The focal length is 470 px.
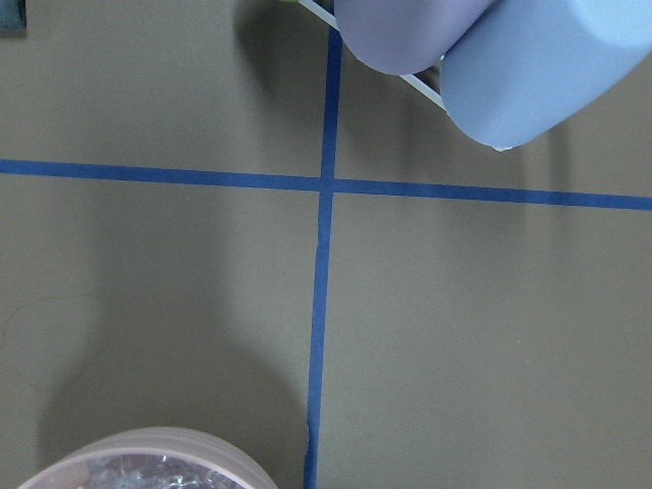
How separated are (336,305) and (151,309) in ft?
0.450

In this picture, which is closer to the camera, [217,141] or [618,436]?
[217,141]

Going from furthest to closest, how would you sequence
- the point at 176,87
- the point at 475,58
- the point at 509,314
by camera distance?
1. the point at 509,314
2. the point at 176,87
3. the point at 475,58

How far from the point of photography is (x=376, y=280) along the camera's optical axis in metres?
0.356

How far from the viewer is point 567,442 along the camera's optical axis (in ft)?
1.228

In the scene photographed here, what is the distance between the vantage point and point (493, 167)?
13.95 inches

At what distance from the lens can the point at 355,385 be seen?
1.184 ft

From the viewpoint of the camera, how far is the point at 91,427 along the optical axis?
352mm

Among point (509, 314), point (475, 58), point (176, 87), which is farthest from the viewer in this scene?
point (509, 314)

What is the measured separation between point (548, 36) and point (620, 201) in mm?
210

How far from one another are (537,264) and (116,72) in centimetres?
34.1

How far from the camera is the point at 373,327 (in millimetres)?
358

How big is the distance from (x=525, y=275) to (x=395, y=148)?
140 mm

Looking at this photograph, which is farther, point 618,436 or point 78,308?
point 618,436

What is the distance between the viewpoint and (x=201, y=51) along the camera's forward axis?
336 mm

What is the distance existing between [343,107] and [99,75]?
17.5 cm

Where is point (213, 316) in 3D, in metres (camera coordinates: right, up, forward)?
(-0.085, -0.055, 0.351)

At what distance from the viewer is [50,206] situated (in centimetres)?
33.8

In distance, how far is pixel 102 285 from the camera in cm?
34.5

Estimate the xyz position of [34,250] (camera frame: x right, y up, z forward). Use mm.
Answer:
(-212, -5, 340)

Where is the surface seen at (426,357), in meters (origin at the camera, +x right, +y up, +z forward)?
(0.076, -0.088, 0.363)

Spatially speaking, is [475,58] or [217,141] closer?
[475,58]

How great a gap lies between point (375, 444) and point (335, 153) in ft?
0.740
